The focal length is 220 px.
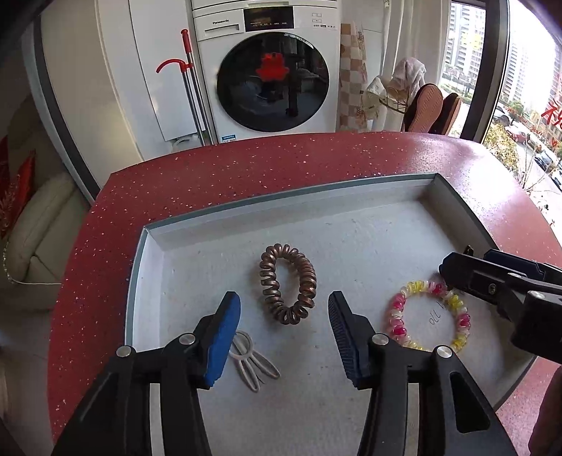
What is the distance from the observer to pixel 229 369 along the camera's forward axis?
0.119 m

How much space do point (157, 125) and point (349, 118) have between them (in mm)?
974

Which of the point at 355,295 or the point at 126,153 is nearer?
the point at 355,295

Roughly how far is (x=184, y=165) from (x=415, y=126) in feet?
2.427

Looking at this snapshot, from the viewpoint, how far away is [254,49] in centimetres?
69.0

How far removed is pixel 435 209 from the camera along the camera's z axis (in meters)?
0.196

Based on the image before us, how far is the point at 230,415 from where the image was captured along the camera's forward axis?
0.325 ft

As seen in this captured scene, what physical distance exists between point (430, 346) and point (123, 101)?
3.033ft

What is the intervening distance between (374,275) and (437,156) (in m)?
0.261

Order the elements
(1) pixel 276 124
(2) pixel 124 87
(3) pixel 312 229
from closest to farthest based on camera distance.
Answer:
1. (3) pixel 312 229
2. (2) pixel 124 87
3. (1) pixel 276 124

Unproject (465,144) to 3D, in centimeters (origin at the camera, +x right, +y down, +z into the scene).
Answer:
(36.9, -17.6, 31.1)

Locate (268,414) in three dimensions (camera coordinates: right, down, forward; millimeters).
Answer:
(-8, 112, 99)

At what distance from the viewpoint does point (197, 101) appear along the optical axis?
663 mm

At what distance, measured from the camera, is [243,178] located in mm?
250

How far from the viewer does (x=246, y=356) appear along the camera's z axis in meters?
0.122

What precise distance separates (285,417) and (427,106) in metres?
0.842

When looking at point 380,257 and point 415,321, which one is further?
point 380,257

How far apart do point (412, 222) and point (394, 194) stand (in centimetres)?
3.3

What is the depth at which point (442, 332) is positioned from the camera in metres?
0.119

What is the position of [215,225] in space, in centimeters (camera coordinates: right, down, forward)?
(-5.3, -0.2, 17.6)

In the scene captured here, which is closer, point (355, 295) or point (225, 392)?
point (225, 392)

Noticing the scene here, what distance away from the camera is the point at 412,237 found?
6.95 inches

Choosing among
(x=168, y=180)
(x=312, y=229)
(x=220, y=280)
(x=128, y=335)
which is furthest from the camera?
(x=168, y=180)
